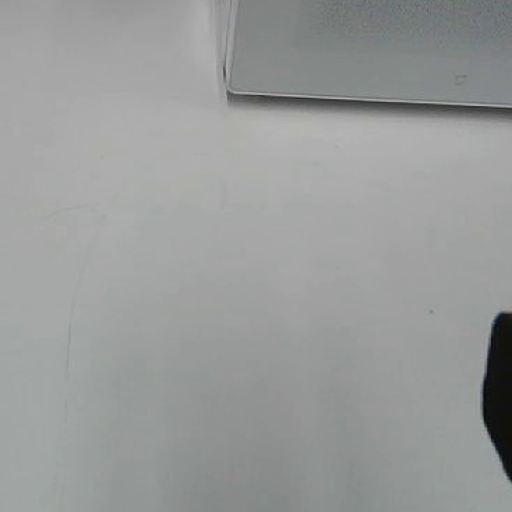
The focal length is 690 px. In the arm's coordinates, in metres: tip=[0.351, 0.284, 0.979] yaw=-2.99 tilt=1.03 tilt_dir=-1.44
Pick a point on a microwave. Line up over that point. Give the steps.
Microwave: pixel (488, 10)
Where the gripper would land: below the image
Error right in the image ≈ 0.195 m
Error up in the image ≈ 0.358 m
Image right, in the arm's axes = (cos(yaw), sin(yaw)) = (cos(-2.99), sin(-2.99)) = (-0.989, -0.151)
Image up, in the arm's axes = (-sin(yaw), cos(yaw)) = (0.151, -0.989)
Move = error right * image right + error up * image up = 0.195 * (-0.989, -0.151) + 0.358 * (0.151, -0.989) = (-0.139, -0.384) m
New position = tip + move = (0.351, 0.284) + (-0.139, -0.384) = (0.212, -0.100) m
Distance to move = sqrt((-0.139)^2 + (-0.384)^2) = 0.408 m
Lined up before moving (within 0.02 m)? 0.408 >= 0.02, so no
